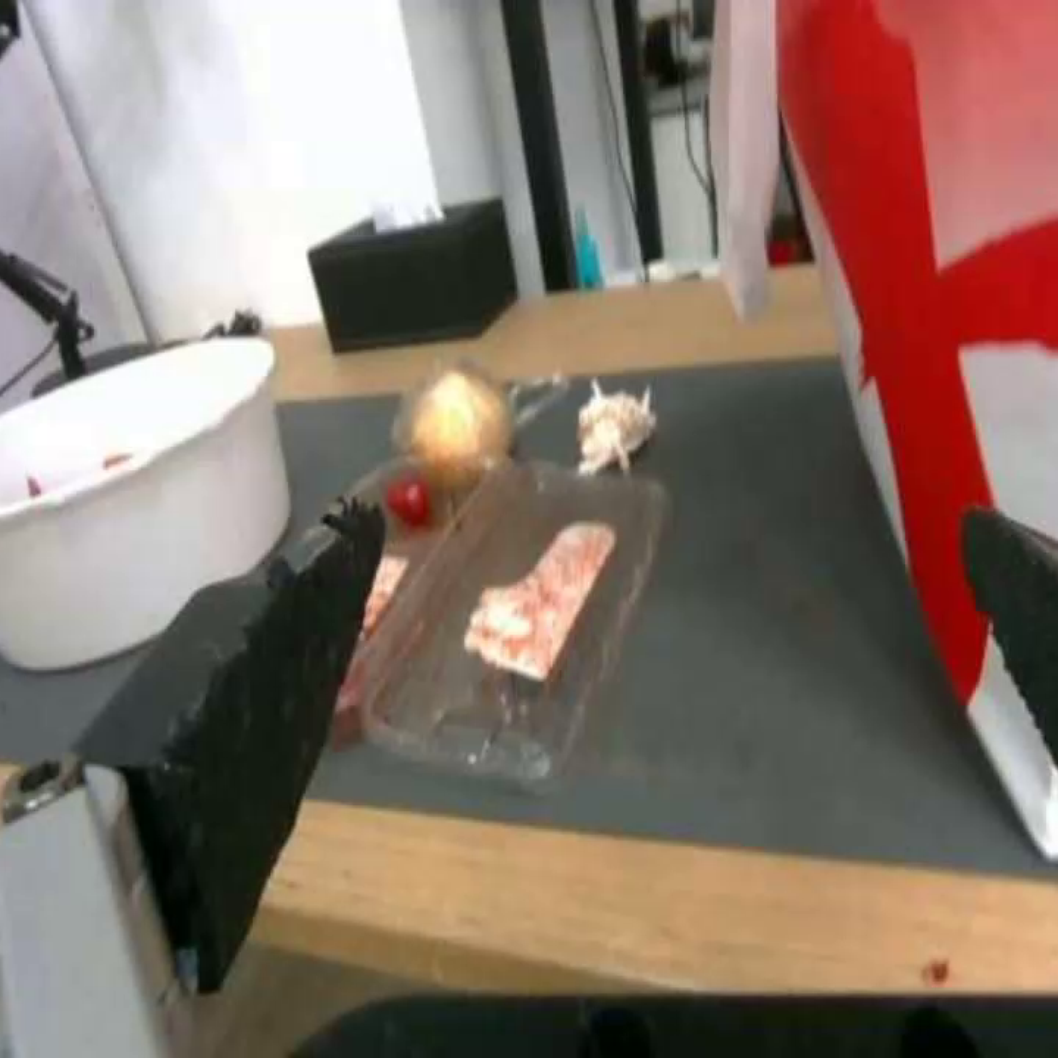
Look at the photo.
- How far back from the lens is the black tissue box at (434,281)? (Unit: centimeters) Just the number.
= 80
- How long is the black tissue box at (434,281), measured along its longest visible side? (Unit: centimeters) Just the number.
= 23
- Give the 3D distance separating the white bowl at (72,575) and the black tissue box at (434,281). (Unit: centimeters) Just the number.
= 46
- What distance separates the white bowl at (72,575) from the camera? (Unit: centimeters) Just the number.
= 41
